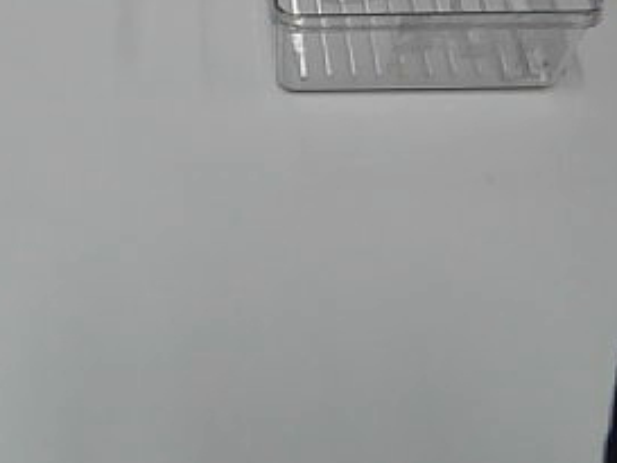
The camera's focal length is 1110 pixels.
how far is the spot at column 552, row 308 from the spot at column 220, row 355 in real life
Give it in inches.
~4.9 inches
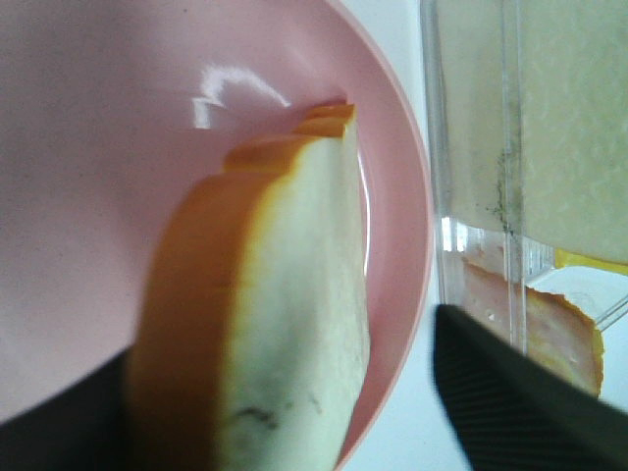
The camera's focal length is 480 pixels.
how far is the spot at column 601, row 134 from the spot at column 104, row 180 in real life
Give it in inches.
~6.4 inches
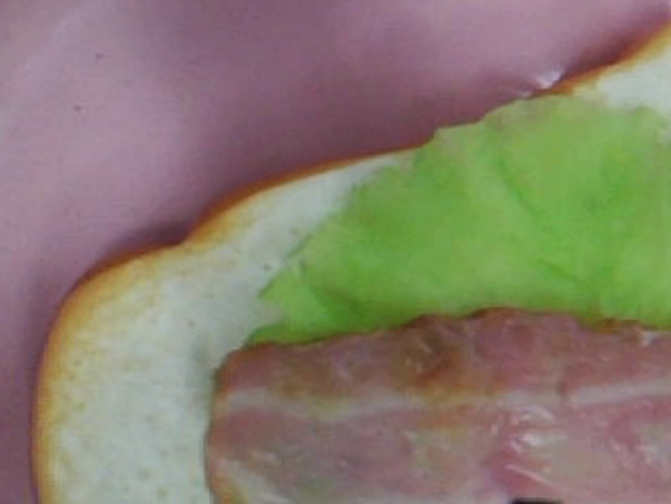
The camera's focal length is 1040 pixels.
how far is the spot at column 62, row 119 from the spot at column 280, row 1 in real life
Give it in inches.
~1.6 inches
